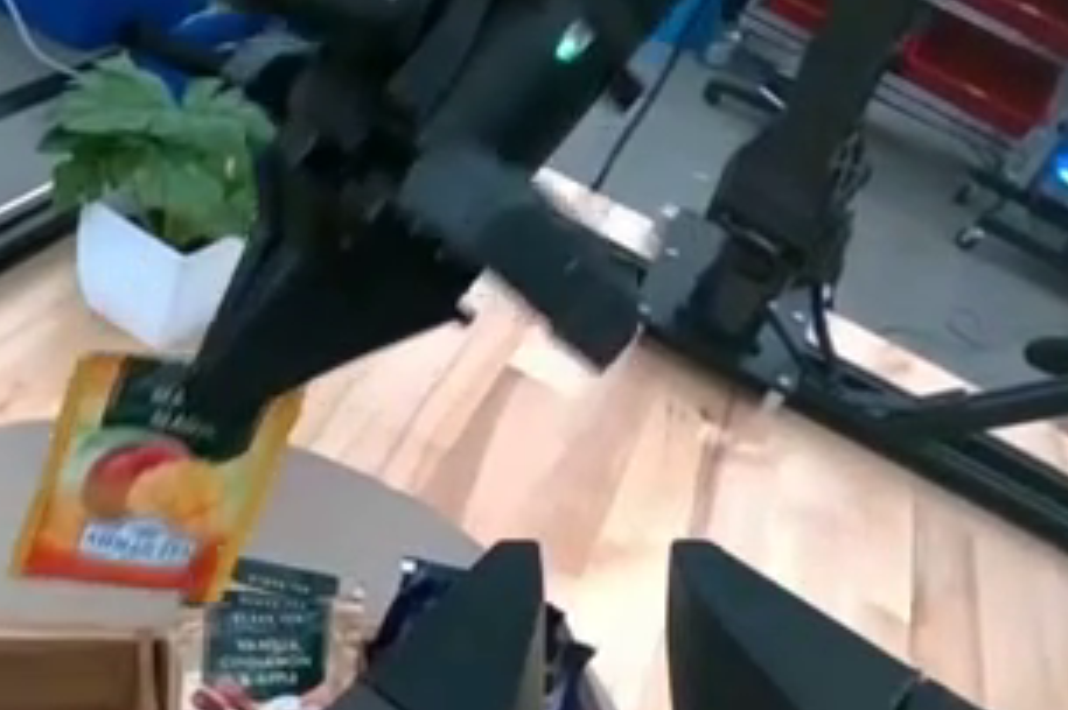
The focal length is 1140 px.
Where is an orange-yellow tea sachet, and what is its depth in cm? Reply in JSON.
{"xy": [159, 473], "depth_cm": 31.2}
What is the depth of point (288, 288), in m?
0.293
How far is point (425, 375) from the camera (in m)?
0.659
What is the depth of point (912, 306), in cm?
325.2
